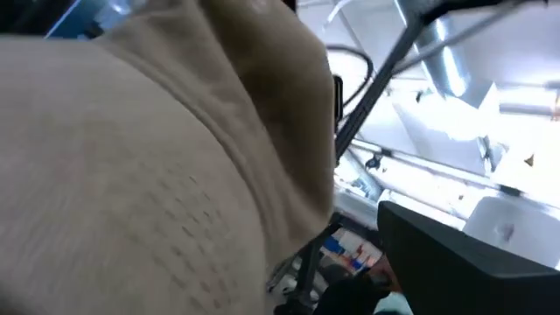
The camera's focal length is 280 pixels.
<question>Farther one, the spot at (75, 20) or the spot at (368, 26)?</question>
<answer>the spot at (368, 26)</answer>
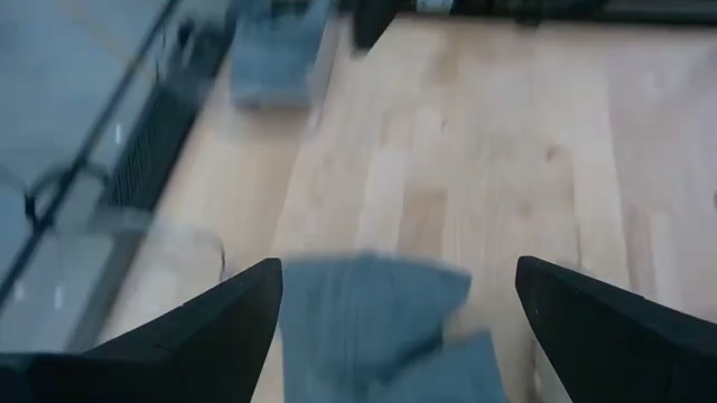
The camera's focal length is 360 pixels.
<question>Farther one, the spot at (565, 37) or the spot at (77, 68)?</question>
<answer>the spot at (77, 68)</answer>
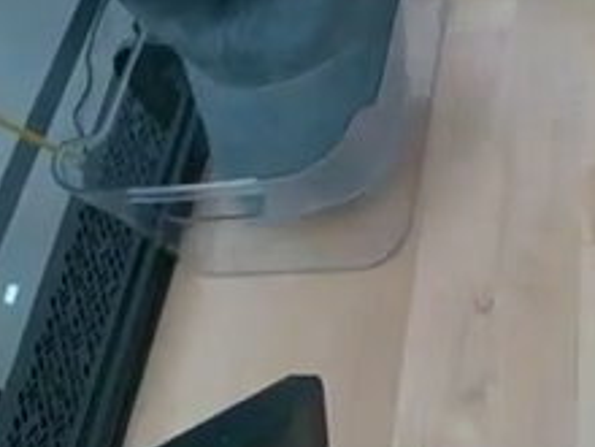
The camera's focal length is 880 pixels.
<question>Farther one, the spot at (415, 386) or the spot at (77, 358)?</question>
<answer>the spot at (77, 358)</answer>
